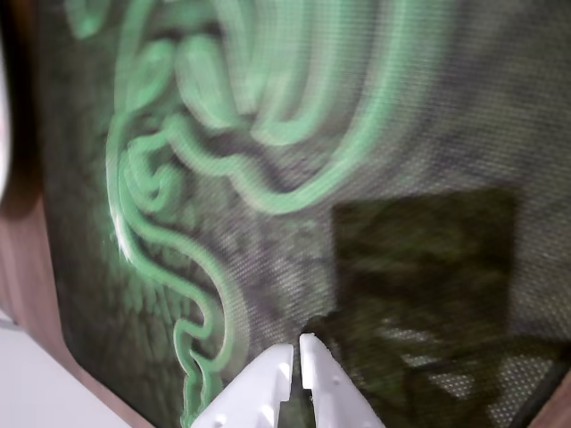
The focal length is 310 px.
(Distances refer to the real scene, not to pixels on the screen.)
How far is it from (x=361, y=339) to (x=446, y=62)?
0.09 meters

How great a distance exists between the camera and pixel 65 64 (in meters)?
0.17

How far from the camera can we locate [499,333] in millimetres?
93

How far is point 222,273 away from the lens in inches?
5.83

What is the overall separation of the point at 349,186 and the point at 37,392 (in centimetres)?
35.5

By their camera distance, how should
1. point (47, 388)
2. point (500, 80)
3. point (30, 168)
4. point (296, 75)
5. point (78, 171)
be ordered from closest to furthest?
point (500, 80) → point (296, 75) → point (78, 171) → point (30, 168) → point (47, 388)

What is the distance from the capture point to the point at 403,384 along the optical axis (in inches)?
4.51

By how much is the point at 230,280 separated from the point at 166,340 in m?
0.08

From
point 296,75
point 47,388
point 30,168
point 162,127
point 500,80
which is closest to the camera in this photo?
point 500,80

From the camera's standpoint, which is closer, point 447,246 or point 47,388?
point 447,246

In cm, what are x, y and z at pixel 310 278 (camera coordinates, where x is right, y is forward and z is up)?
(2.0, 12.3, -1.8)

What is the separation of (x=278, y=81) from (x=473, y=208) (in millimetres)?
73

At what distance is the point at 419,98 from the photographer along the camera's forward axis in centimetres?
8.7

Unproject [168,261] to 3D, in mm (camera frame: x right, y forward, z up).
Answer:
(-50, 168, -15)

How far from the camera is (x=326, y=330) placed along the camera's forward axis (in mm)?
126

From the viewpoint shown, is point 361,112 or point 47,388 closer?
point 361,112

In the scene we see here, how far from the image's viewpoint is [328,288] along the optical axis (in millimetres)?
120

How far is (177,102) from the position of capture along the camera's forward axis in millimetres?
133

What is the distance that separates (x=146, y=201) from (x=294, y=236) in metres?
0.09

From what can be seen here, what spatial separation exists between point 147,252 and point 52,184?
0.309 feet

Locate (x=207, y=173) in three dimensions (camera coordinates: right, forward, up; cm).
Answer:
(-2.3, 13.5, 2.6)

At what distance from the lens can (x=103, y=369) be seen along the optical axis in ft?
0.83

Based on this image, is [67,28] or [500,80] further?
[67,28]
